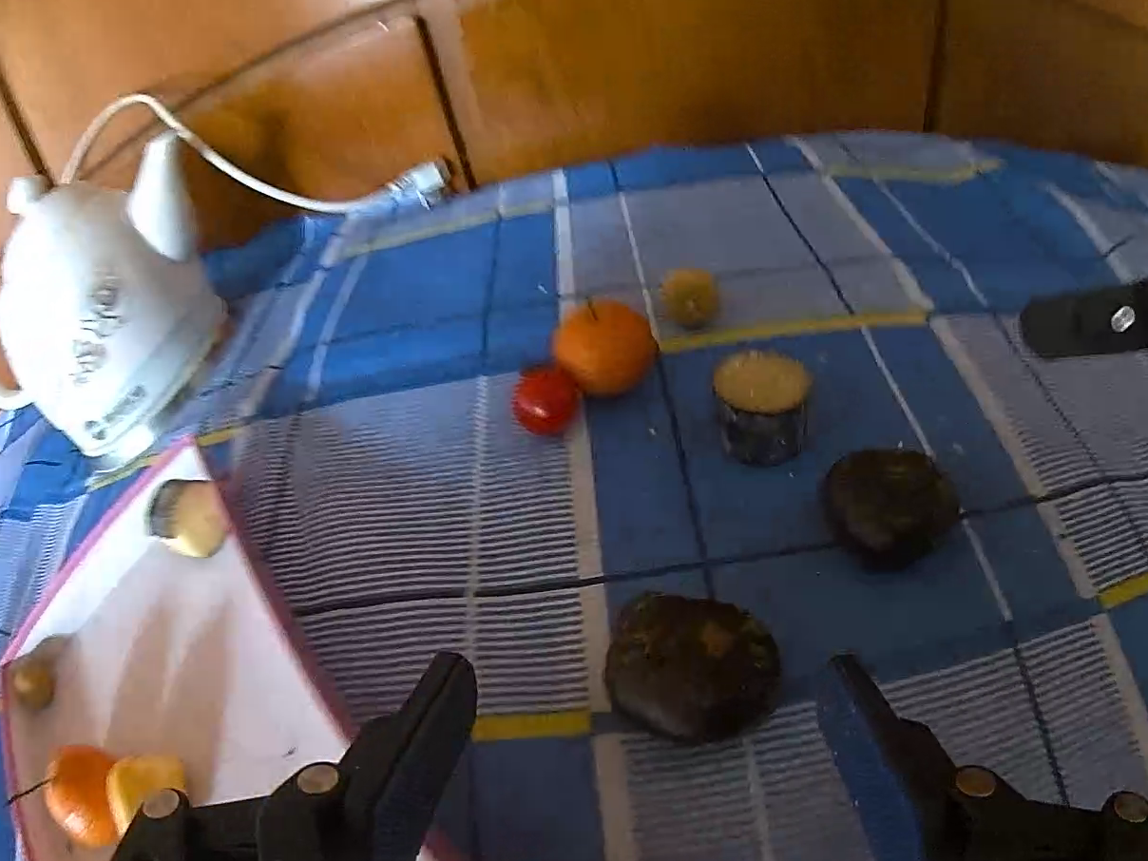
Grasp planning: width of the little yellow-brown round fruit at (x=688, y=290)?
Best guess: 2.6 centimetres.

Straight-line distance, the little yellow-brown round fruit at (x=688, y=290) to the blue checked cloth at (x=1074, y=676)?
It comes to 21.5 centimetres.

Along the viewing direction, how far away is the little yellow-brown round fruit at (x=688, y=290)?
It's roughly 24.2 centimetres from the lens.

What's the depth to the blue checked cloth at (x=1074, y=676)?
Approximately 14.7 centimetres.

